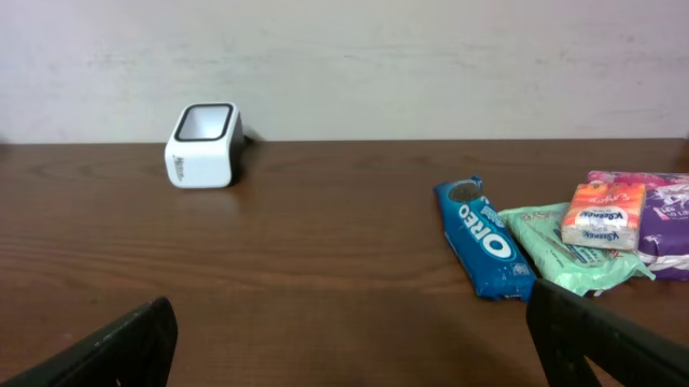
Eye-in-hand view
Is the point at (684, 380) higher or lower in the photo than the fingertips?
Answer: Lower
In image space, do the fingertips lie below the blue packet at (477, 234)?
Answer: Yes
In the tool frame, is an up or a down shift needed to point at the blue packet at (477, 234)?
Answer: Down
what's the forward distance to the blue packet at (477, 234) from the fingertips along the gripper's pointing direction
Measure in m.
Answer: Approx. 0.220 m
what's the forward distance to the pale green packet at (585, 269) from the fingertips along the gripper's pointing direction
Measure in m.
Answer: Approx. 0.168 m
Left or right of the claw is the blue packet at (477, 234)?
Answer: Right
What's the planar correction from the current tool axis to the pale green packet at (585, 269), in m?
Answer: Right 0.204 m, down 0.109 m
